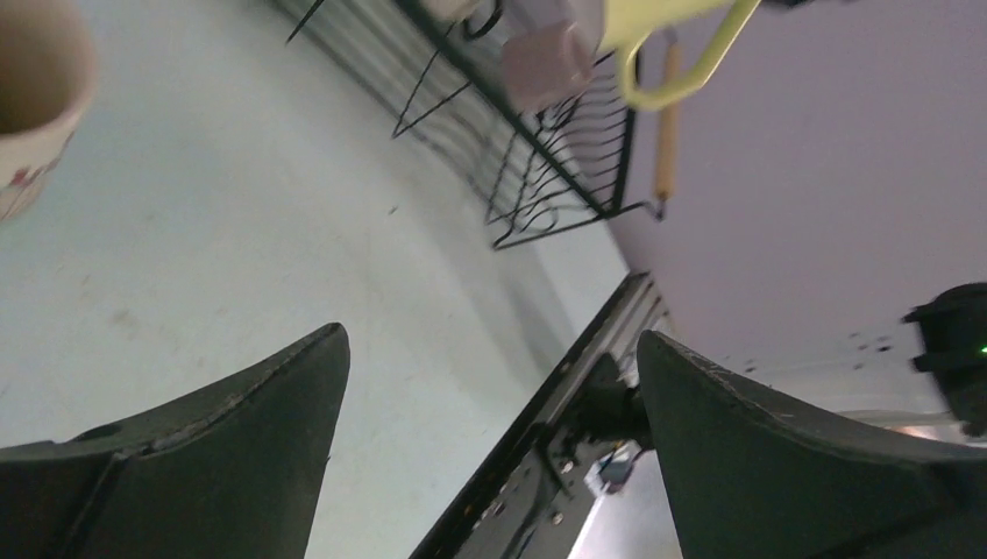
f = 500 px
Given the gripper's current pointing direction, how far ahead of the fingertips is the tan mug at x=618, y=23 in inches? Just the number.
5.5
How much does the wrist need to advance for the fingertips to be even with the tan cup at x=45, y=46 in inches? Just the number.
5.1
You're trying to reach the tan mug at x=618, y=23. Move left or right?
right
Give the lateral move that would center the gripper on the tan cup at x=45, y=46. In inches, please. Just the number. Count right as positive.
-7.4
